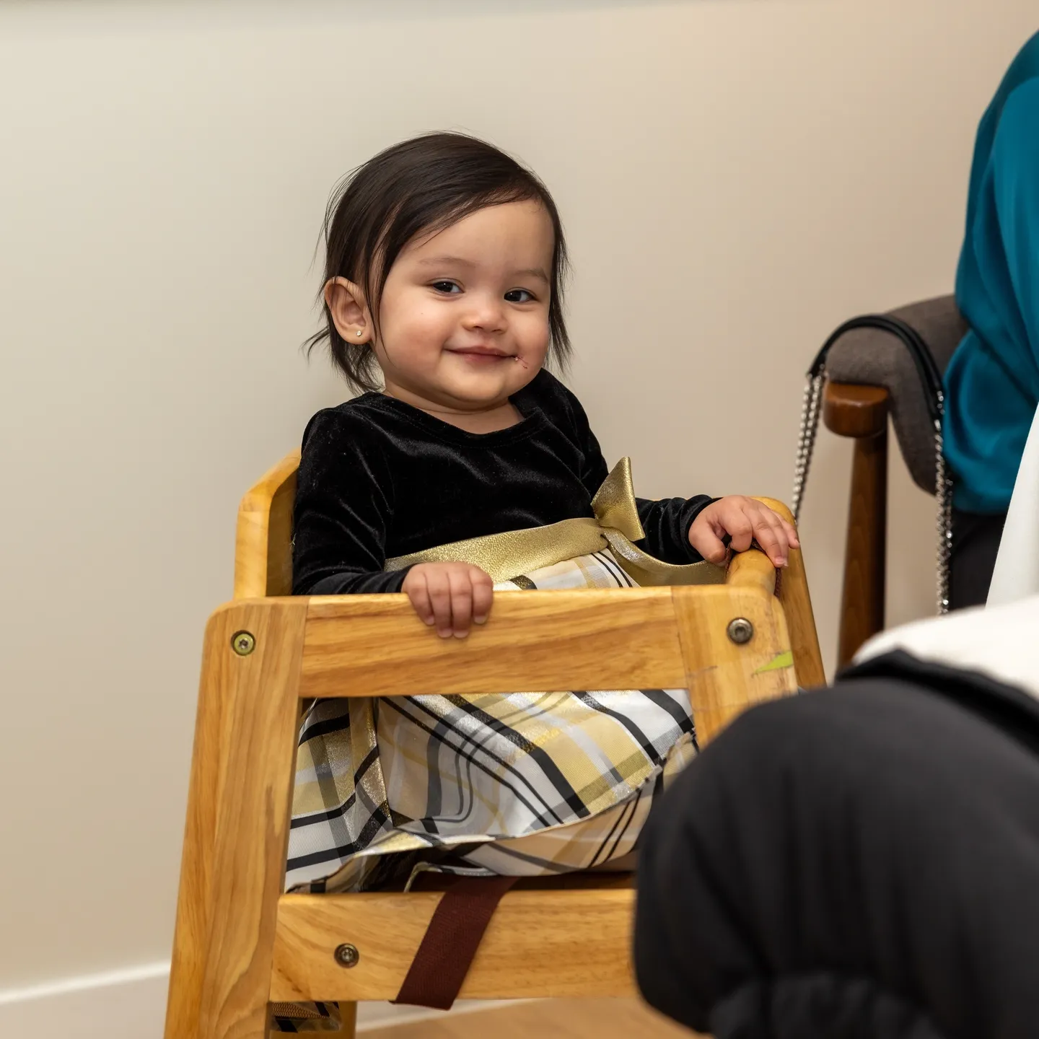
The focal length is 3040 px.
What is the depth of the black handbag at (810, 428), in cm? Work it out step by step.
Edge pixels: (858, 316), (943, 612)
Real size ≈ 20.0 cm
Size in the image = √((943 − 858)² + (612 − 316)²) = 308 px
Depth = focal length × real size / size in the image = 3040 × 20.0 / 308 = 197.4 cm
